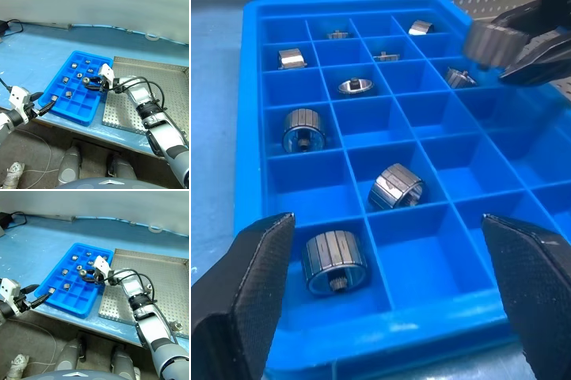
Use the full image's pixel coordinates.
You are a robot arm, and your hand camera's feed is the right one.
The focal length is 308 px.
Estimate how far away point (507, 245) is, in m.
0.088
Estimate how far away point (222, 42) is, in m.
0.396
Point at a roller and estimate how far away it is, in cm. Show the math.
Position in the image: (332, 260)
Edge pixels: (326, 231), (340, 292)
Span in pixels = √((340 − 326)² + (292 − 231)²) = 63 px
Actual span ≈ 3.4 cm
Depth = focal length × actual span / span in pixels = 308 × 3.4 / 63 = 16.6 cm
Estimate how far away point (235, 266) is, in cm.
6.9
